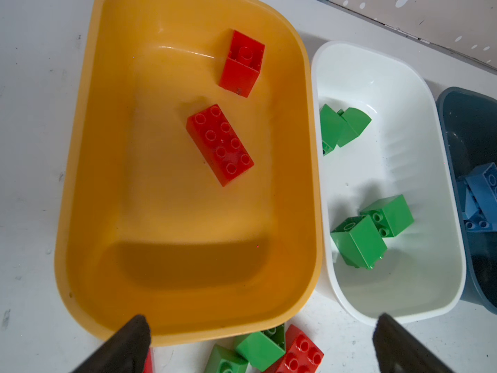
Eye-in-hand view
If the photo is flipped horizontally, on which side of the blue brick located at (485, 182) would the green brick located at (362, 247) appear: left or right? Right
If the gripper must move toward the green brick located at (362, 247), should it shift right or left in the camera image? Right
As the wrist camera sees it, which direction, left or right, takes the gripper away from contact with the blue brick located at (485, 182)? Left
